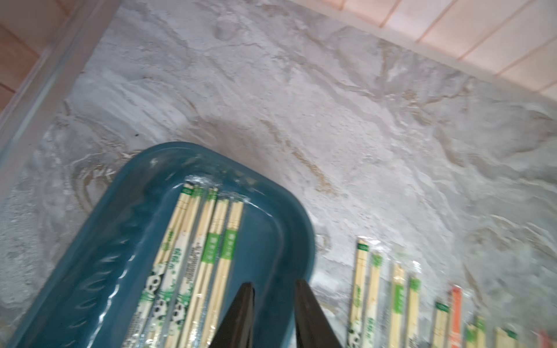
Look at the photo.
to line up with the panda at x=159, y=311, should the gripper go left or right?
=> Left.
up or down in the image to move the gripper away from the panda at x=159, y=311?
=> Up.
Answer left or right: which side of the hand is the shallow dark teal plastic tray at x=82, y=309 on in the photo?
=> Left.
Will the fingertips go beyond the shallow dark teal plastic tray at x=82, y=309 if the gripper is pushed forward 2 cm? Yes or no?
=> No.
